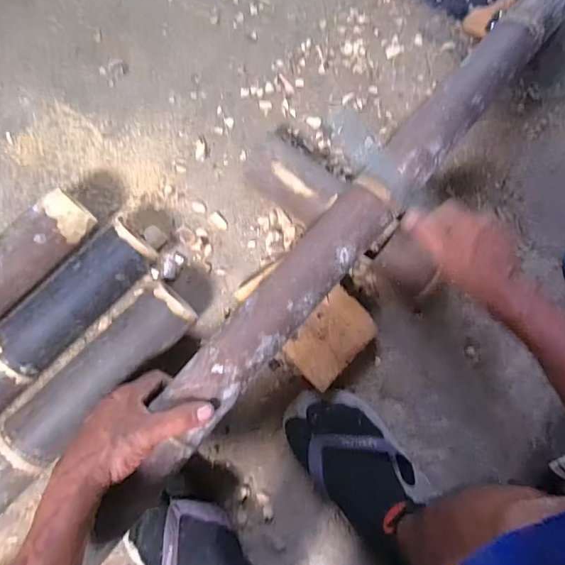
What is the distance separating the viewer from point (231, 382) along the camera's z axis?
48.3cm

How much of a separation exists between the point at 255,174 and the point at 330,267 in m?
0.165

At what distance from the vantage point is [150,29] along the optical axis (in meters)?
0.603

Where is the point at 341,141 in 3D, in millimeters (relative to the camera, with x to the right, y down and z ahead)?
(92, -212, 612)

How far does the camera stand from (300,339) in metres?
0.557

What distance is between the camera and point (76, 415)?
535 mm

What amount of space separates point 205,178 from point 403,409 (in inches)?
16.76

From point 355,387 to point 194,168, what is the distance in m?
0.378

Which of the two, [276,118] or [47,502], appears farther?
[276,118]

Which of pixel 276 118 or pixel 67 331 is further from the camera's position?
pixel 276 118

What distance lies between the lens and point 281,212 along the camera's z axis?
0.603 metres

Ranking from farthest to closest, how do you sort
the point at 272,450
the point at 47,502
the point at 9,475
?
the point at 272,450
the point at 9,475
the point at 47,502

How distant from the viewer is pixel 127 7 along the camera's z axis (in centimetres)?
60.3

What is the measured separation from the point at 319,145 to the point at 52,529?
1.682 ft

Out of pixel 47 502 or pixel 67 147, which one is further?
pixel 67 147

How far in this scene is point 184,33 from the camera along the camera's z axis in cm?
60.7

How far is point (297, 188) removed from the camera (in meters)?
0.545

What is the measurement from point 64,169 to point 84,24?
0.205 m

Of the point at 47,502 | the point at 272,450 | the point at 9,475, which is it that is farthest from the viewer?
the point at 272,450

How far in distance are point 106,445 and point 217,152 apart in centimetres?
37.9

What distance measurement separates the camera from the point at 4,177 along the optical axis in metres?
0.590

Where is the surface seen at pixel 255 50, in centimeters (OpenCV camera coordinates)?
(-3.5, -34.4, 61.0)

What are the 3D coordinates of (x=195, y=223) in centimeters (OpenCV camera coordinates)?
(-11.2, -8.4, 59.7)
